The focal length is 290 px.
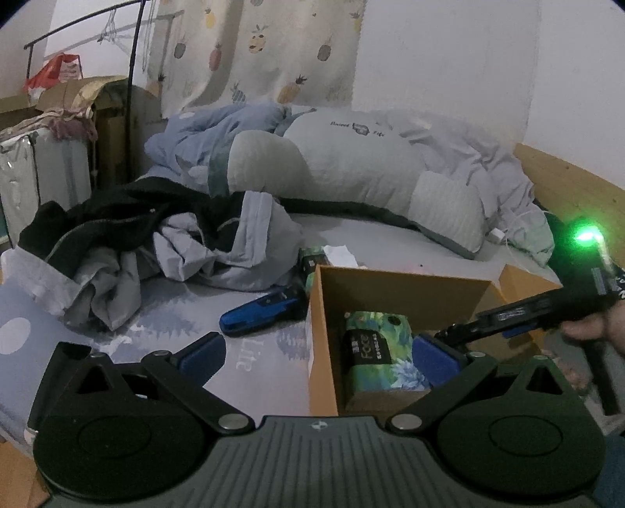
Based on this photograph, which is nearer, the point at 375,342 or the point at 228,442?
the point at 228,442

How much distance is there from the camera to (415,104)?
3.978 feet

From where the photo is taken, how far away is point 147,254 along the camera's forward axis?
423 mm

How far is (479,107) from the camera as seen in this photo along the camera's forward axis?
3.942ft

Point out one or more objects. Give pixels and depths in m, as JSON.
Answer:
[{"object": "bed", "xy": [391, 246], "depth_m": 0.690}, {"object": "blue shaver", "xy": [260, 315], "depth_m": 0.385}]

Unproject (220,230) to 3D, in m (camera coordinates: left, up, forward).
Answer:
(0.167, 0.062, 0.461)

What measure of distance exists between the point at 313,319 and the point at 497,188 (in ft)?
3.463

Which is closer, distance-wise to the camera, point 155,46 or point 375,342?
point 375,342

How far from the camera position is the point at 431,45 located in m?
1.047

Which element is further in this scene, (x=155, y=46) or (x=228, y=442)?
(x=155, y=46)

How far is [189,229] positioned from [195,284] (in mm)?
93

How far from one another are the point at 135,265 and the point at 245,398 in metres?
0.275

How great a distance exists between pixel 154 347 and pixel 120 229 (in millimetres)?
208

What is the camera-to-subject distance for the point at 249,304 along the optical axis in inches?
15.45

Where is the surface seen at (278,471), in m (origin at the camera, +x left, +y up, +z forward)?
(0.008, -0.038, 0.044)

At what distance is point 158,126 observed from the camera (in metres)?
1.169

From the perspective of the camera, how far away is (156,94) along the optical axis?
3.589 ft

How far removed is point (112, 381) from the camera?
64 millimetres
